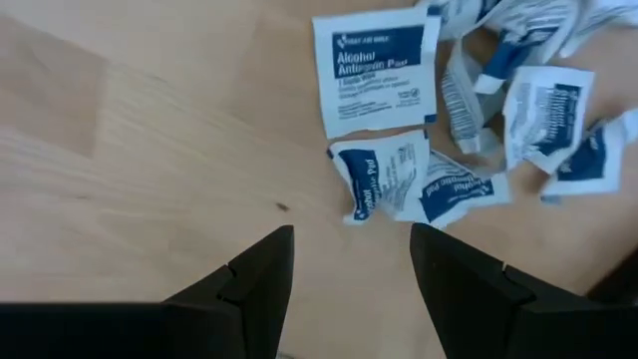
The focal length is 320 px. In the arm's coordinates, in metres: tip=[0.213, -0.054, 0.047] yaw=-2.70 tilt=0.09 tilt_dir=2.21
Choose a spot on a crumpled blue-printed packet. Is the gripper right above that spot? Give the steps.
Crumpled blue-printed packet: at (377, 175)
Going straight down, the gripper lands at: (343, 182)
Error right in the picture ≈ 0.015 m
Error up in the picture ≈ 0.005 m
Picture right, in the arm's axes = (cos(yaw), sin(yaw)) = (cos(-2.70), sin(-2.70)) = (-0.904, -0.427)
Picture up, in the arm's axes = (-sin(yaw), cos(yaw)) = (0.427, -0.904)
Move = error right × picture right + error up × picture up = 0.015 × (-0.904, -0.427) + 0.005 × (0.427, -0.904) = (-0.011, -0.011) m
Target = tip + move = (0.213, -0.054) + (-0.011, -0.011) = (0.202, -0.065) m
Distance to move = √((-0.011)² + (-0.011)²) = 0.016 m
Lined up (within 0.02 m)? 0.016 < 0.02, so yes
